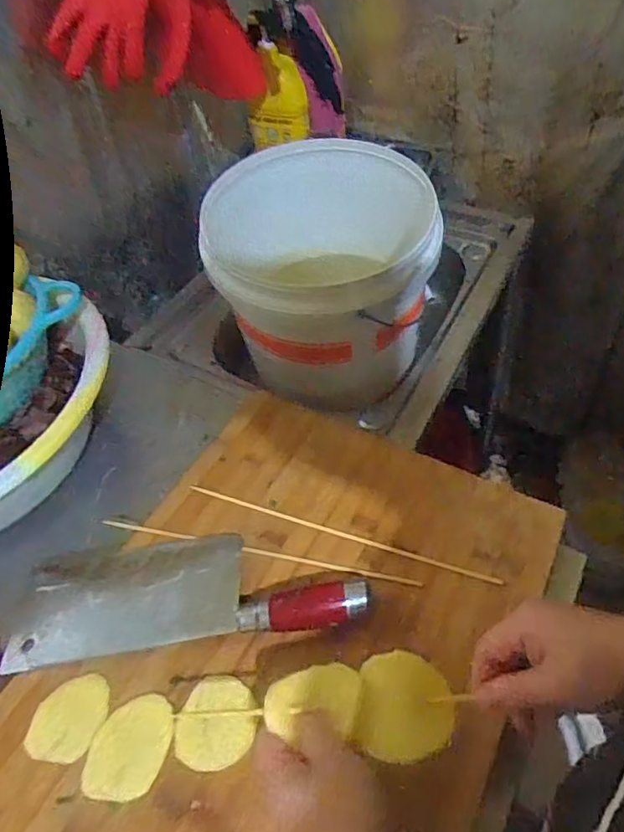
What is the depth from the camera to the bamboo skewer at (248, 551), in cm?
52.0
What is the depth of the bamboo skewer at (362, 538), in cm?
52.8
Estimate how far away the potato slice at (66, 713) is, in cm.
43.4
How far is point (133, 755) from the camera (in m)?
0.417
